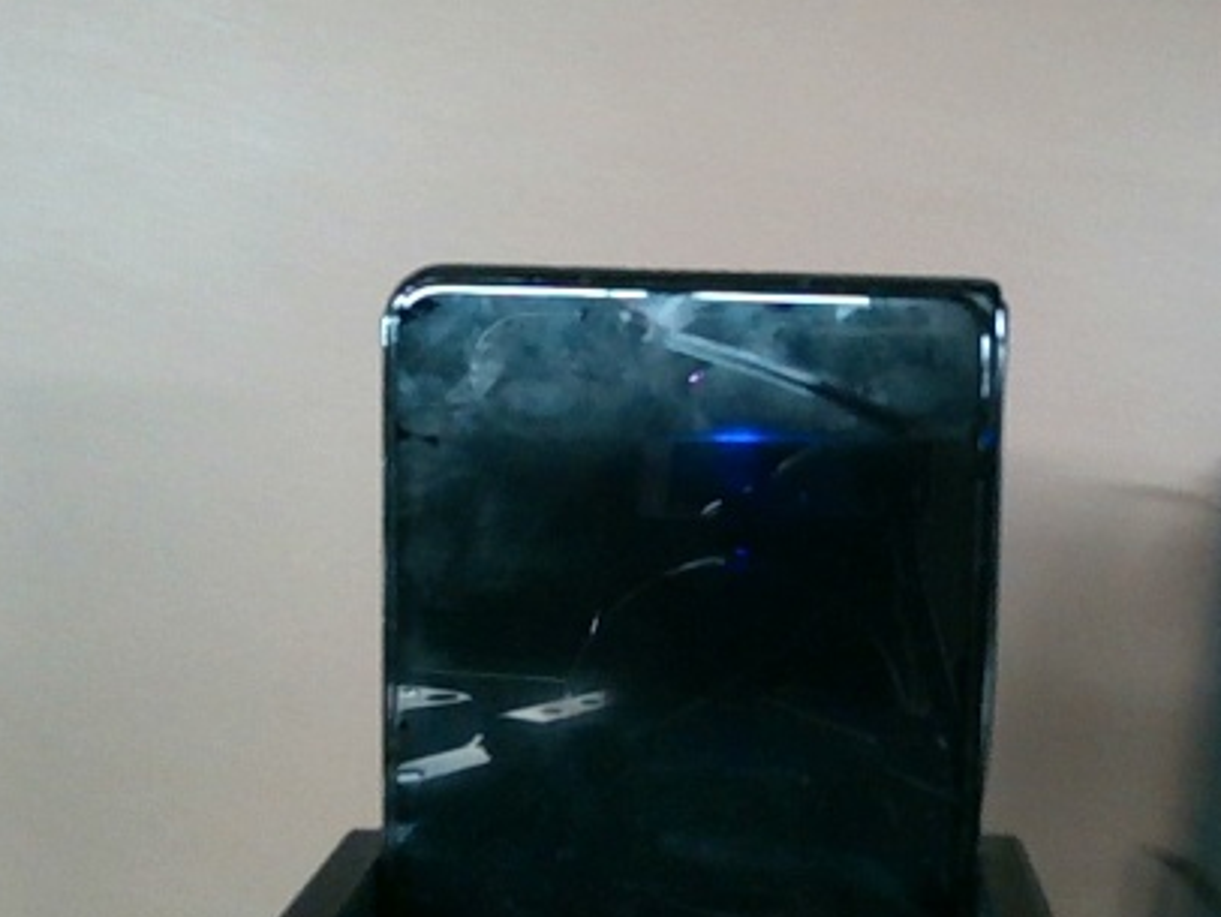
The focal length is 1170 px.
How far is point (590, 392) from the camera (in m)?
0.141
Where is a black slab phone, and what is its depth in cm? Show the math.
Location: (690, 500)
Opposite edges: (386, 721), (987, 721)
Size in pixels = 987 - 386 = 601 px
Physical size ≈ 7.4 cm
Distance from the camera = focal length · physical size / size in pixels = 1170 · 7.4 / 601 = 14.4 cm
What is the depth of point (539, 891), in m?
0.146
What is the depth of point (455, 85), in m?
0.340
